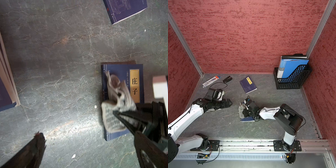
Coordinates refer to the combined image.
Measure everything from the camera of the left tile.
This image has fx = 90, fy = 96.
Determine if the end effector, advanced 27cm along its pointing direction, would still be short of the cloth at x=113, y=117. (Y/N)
N
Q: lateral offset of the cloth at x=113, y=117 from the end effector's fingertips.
Probably 5.8cm to the right.
